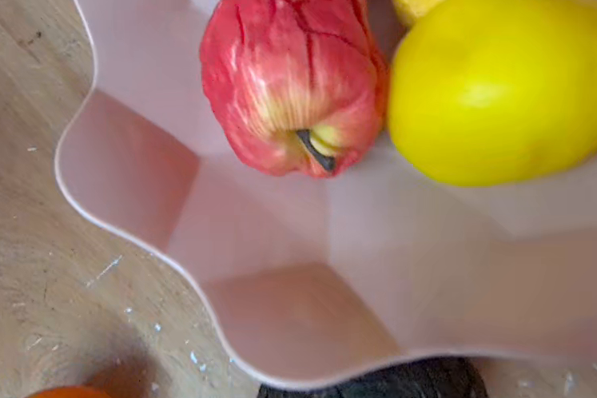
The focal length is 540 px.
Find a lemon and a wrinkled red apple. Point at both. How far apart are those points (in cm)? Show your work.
Lemon: at (521, 68), depth ≈ 16.0 cm
Wrinkled red apple: at (297, 77), depth ≈ 17.4 cm
Offset across the image ≈ 6.7 cm
Depth offset = 17.4 - 16.0 = 1.4 cm
Total distance = sqrt(offset across the image^2 + depth offset^2) = sqrt(6.7^2 + 1.4^2) = 6.8 cm
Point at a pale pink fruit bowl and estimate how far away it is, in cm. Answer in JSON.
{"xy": [361, 271], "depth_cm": 19.9}
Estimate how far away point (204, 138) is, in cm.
23.2
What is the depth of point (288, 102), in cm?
17.6
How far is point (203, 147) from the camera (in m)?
0.231
